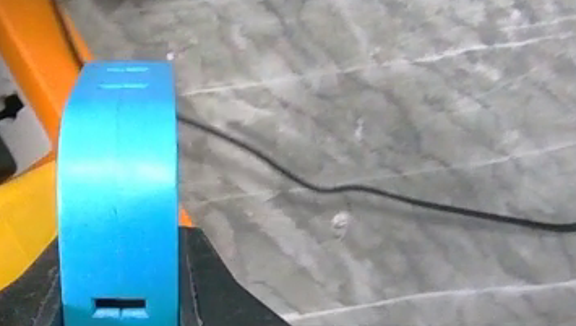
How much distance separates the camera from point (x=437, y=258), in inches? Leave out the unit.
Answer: 9.1
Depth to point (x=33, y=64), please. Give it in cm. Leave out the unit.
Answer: 18.6
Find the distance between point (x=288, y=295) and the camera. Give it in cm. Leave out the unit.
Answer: 23.2
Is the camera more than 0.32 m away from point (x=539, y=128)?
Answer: nope
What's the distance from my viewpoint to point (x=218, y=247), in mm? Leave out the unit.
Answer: 230
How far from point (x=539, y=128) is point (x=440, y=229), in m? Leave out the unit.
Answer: 0.042
